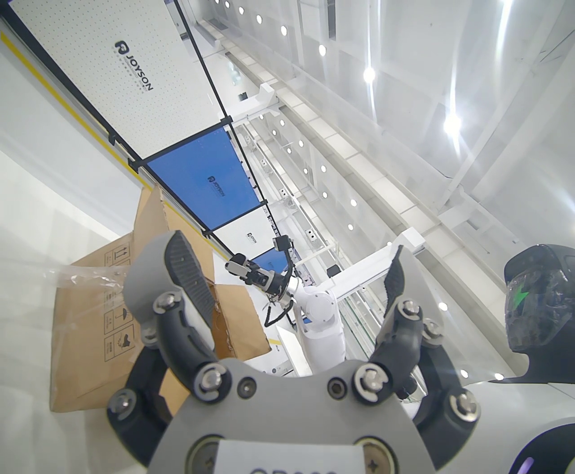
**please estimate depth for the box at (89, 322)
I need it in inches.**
11.4 inches

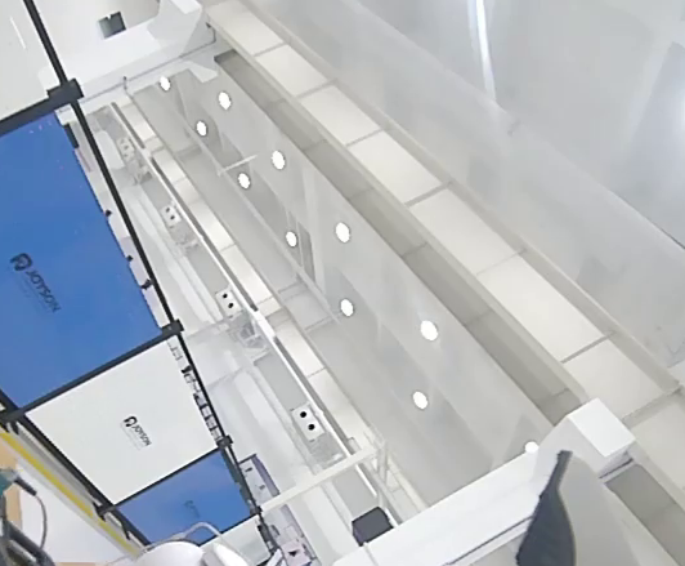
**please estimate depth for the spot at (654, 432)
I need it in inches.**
266.5 inches

